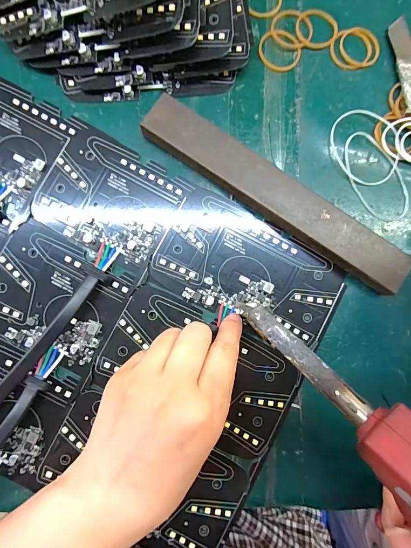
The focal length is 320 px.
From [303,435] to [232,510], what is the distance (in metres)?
0.070

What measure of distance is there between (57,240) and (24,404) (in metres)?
0.110

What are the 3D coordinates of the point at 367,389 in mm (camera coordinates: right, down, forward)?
(116, 82, 226)

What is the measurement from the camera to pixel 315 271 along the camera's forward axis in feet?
0.753

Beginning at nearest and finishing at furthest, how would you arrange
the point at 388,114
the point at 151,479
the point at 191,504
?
the point at 151,479, the point at 191,504, the point at 388,114

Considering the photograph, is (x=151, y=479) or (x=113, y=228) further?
(x=113, y=228)

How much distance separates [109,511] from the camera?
0.507 ft

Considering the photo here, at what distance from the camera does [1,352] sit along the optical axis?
21.6 centimetres

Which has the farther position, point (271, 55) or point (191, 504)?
point (271, 55)

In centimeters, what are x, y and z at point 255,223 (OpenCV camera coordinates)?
(3.6, -3.7, 22.9)

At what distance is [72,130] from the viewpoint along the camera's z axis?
0.759 ft

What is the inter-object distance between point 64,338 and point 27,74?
0.643 feet

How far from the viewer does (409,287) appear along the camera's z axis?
0.763 ft

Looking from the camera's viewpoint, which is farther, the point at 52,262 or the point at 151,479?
the point at 52,262

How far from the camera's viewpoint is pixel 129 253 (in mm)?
226

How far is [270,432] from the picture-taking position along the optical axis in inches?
8.61

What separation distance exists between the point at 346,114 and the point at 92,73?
0.189 m

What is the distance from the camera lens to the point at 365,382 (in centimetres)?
22.6

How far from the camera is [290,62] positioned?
0.790 feet

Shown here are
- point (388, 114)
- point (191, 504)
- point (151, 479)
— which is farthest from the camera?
point (388, 114)

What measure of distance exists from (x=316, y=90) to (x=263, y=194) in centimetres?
9.8

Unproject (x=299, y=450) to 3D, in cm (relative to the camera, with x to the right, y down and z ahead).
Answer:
(6.6, 12.3, 22.0)

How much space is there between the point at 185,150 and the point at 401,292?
0.611ft
